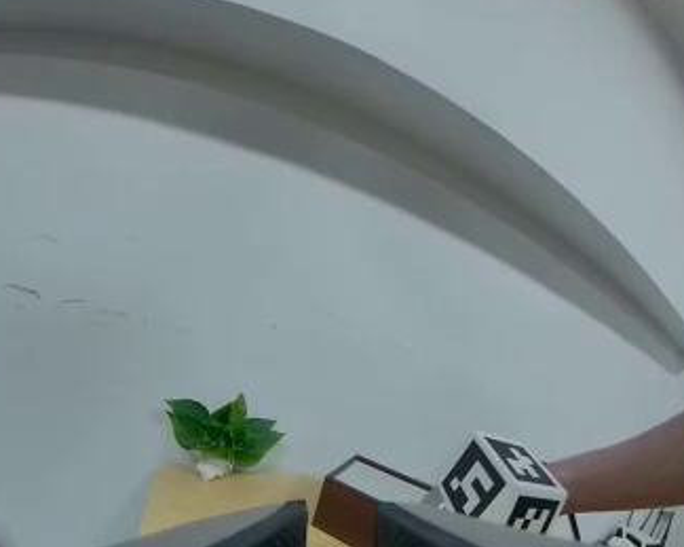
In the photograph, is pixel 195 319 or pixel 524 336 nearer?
pixel 195 319

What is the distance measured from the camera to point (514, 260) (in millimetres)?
805

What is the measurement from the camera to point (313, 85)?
24.12 inches

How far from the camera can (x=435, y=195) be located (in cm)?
72.6

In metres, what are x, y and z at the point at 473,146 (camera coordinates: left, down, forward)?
(-0.276, -0.278, 0.655)

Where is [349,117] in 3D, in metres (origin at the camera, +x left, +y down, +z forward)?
(-0.015, -0.331, 0.665)

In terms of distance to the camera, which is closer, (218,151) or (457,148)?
(218,151)

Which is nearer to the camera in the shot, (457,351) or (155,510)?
(155,510)

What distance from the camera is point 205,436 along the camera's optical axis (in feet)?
1.579

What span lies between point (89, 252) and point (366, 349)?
56.1 cm

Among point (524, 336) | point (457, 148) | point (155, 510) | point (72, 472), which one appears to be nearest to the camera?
point (155, 510)

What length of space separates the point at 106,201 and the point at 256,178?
27.5cm

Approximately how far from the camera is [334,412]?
0.611m

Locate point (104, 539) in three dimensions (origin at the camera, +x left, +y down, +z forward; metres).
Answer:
(0.510, 0.523, 0.422)

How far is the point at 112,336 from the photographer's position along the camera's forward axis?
1.612ft

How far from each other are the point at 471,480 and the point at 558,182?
27.64 inches

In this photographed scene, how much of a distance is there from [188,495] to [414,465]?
51.9 cm

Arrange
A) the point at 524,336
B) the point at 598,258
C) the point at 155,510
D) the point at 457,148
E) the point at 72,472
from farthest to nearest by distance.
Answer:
the point at 598,258 > the point at 524,336 > the point at 457,148 > the point at 72,472 > the point at 155,510

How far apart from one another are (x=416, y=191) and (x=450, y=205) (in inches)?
3.76

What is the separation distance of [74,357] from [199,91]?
0.545 m

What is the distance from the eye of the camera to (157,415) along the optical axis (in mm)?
500

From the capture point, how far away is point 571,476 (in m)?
0.228

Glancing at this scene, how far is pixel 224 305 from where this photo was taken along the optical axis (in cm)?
56.1
